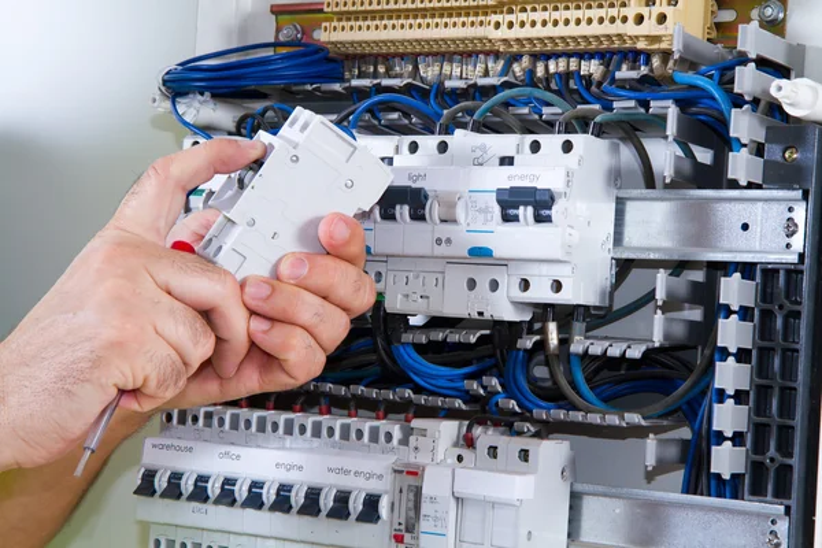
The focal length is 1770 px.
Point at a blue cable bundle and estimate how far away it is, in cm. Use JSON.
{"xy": [254, 69], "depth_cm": 98.1}
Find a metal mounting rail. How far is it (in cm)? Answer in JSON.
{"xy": [710, 225], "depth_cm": 85.0}
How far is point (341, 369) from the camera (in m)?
0.979
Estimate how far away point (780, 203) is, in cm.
83.2
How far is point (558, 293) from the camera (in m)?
0.852
